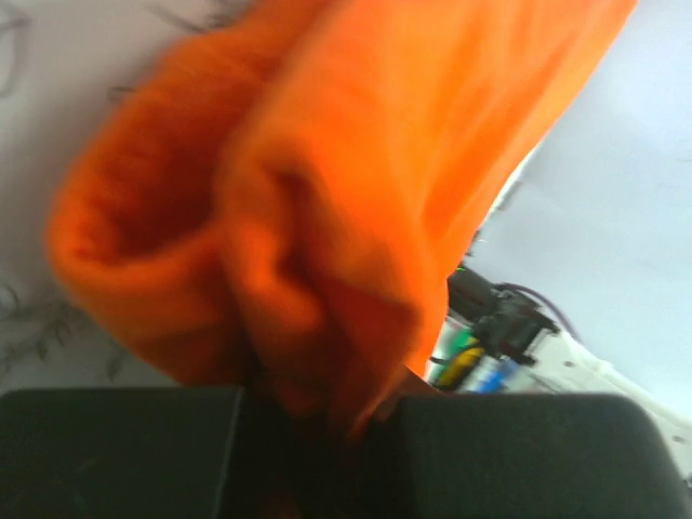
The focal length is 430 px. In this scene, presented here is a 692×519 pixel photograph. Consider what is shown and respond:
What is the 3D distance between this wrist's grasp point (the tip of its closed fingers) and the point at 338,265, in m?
0.085

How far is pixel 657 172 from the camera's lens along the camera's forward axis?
61.4cm

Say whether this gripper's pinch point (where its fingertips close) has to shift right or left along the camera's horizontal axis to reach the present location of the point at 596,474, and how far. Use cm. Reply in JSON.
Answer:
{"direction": "right", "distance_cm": 2.0}

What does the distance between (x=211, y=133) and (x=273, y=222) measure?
0.051 ft

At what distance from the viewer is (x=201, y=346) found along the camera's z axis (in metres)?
0.071

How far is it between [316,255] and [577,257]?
2.652 ft

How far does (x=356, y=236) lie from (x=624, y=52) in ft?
2.274

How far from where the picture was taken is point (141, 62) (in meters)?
0.049

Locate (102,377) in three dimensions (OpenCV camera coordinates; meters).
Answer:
(-0.044, 0.021, 0.078)

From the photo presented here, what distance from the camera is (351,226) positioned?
0.209 ft

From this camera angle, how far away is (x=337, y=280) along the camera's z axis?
6.7cm

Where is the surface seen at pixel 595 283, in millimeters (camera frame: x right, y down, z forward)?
(462, 37, 752)

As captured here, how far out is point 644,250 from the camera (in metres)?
0.674

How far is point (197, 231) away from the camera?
6.5 cm

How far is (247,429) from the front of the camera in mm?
33

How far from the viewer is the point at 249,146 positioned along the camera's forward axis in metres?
0.061

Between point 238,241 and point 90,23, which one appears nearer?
point 90,23

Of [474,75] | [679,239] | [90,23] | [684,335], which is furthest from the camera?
[684,335]

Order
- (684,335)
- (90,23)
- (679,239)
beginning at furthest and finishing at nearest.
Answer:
1. (684,335)
2. (679,239)
3. (90,23)

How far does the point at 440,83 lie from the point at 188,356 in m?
0.071

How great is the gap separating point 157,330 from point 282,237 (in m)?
0.024

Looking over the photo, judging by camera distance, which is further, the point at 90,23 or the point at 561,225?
the point at 561,225

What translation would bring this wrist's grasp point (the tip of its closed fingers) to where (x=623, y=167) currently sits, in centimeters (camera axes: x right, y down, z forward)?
(43.5, -16.4, 48.7)

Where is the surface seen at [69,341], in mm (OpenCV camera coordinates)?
(-42, 12, 66)

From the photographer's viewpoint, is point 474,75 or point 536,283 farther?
point 536,283

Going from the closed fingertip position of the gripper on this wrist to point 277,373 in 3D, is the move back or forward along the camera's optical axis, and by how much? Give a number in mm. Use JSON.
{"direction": "back", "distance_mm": 76}
